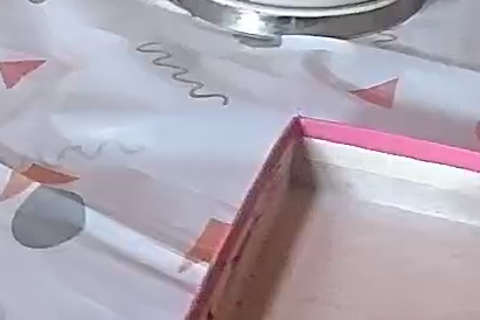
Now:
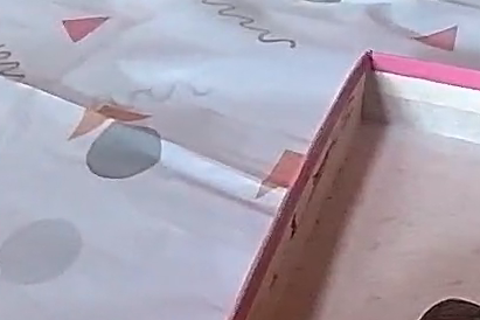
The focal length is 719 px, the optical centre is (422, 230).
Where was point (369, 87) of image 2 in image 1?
[298, 153]
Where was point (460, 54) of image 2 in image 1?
[398, 112]
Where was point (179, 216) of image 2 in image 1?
[101, 293]
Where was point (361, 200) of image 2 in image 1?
[287, 277]
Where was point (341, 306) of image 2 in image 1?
out of view
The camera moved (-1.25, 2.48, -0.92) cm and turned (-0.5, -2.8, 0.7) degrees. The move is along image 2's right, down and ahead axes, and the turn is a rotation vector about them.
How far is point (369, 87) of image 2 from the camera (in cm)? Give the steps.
Match in image 1: (298, 153)
Lens distortion: small
Corrected for the turn = (298, 153) rotated by (0.5, 2.8, -0.7) degrees = (333, 149)
Parallax in y = 149 - 87 = 62 px
Pixels from centre = 149 - 230 = -81 px
Depth = (focal length × move down - pixels from centre × move ahead) / parallax = (719 × 2.48 - (-81) × (-0.92)) / 62 = (1783.12 - 74.52) / 62 = 1708.6 / 62 = 27.6 cm
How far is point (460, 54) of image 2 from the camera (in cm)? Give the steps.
Match in image 1: (398, 112)
Lens distortion: small
Corrected for the turn = (398, 112) rotated by (0.5, 2.8, -0.7) degrees = (432, 106)
Parallax in y = 106 - 54 = 52 px
Pixels from centre = 106 - 230 = -124 px
Depth = (focal length × move down - pixels from centre × move ahead) / parallax = (719 × 2.48 - (-124) × (-0.92)) / 52 = (1783.12 - 114.08) / 52 = 1669.04 / 52 = 32.1 cm
